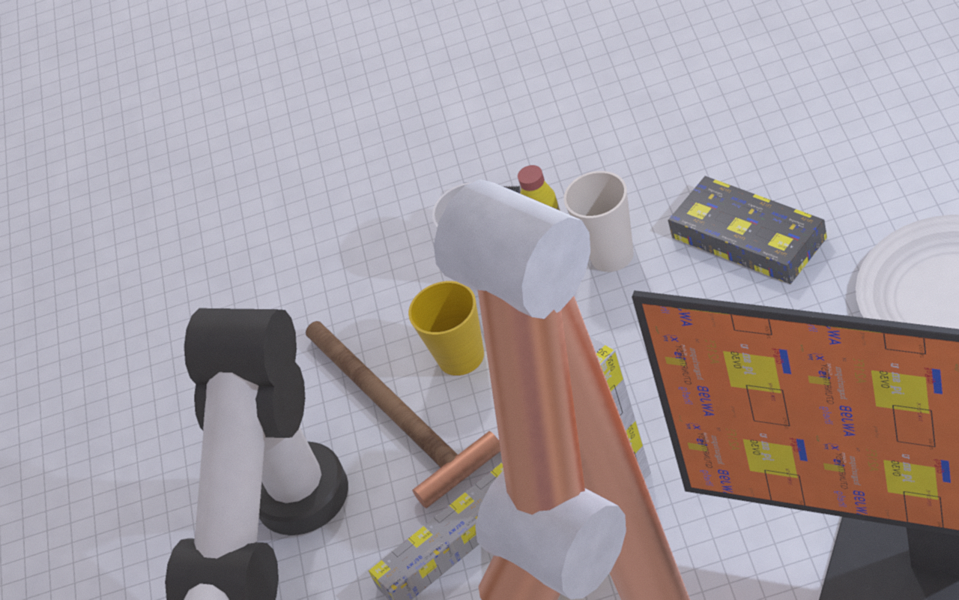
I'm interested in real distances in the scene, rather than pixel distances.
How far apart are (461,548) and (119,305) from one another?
652mm

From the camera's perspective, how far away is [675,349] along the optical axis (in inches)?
68.94

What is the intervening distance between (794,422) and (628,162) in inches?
27.57

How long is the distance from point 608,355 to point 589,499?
23.15 inches

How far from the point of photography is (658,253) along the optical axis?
7.521ft

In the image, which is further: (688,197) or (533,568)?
(688,197)

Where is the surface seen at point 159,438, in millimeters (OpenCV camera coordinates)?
(-386, 167, 2290)

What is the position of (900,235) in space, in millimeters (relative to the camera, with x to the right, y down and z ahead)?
(487, -75, 2192)

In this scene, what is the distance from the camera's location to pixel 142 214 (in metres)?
2.560

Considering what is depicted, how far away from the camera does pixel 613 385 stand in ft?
6.409

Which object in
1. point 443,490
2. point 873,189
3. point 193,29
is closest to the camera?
point 443,490

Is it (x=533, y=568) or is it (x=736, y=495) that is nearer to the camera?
(x=533, y=568)

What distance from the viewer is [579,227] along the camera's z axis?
1.300 m

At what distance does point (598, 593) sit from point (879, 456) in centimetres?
37.5

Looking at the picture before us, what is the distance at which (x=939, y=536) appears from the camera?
1859mm

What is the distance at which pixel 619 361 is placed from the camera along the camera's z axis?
2.198 metres

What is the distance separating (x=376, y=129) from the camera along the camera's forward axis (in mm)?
2560
